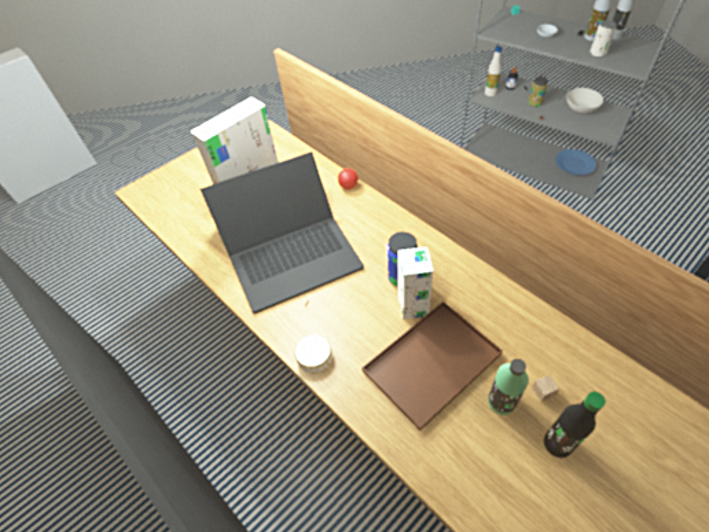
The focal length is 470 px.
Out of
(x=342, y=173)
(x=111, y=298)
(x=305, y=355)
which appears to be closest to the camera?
(x=305, y=355)

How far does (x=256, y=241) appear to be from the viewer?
132.4 centimetres

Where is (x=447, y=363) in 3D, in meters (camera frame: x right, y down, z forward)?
(0.215, 0.226, 1.069)

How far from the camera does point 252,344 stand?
77.16 inches

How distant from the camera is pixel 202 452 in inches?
66.62

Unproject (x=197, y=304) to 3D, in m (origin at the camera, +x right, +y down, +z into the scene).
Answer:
(-0.691, 0.171, 2.109)

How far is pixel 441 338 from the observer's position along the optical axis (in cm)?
111.0

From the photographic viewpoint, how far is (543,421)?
970mm

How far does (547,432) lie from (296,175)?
89.6cm

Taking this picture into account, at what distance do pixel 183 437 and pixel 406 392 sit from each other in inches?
42.41

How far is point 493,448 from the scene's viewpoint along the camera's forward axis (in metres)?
0.94

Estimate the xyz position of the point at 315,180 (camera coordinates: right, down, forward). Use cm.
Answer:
(-10.8, -23.8, 133.4)

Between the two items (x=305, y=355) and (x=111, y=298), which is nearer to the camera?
(x=305, y=355)

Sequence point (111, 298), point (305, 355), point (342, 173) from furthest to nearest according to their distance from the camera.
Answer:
point (111, 298) → point (342, 173) → point (305, 355)

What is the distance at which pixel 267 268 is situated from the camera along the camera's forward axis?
127.3 cm

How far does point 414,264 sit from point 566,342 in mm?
419

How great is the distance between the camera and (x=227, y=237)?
129.6 centimetres

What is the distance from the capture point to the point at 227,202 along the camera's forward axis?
127.4cm

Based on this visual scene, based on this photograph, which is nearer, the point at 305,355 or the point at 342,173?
the point at 305,355

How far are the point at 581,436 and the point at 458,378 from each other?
293 millimetres

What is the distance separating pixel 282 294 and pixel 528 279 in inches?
27.77

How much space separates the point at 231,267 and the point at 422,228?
54.2 centimetres
